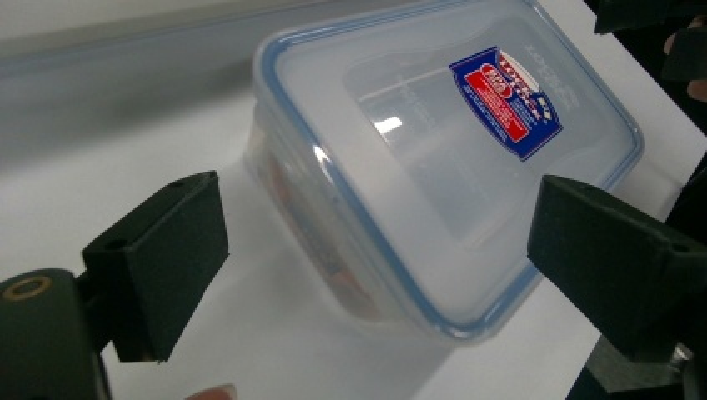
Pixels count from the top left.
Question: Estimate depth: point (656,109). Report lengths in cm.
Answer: 38.7 cm

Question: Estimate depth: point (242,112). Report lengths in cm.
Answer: 18.8 cm

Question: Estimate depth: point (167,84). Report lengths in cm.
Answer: 17.7 cm

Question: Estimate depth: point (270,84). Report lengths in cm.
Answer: 11.9 cm

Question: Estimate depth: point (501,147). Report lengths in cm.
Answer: 14.9 cm

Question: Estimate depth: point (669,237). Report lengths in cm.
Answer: 6.3 cm

